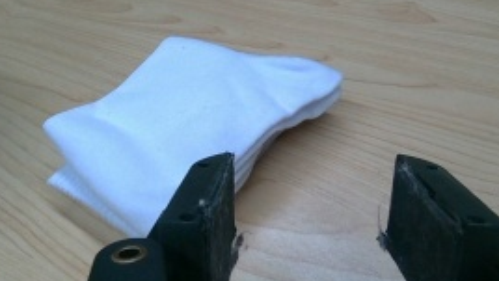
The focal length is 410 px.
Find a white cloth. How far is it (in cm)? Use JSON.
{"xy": [207, 99], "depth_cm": 17.6}
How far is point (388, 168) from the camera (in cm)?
19.0
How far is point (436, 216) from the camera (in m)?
0.07
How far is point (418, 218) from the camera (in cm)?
7.9
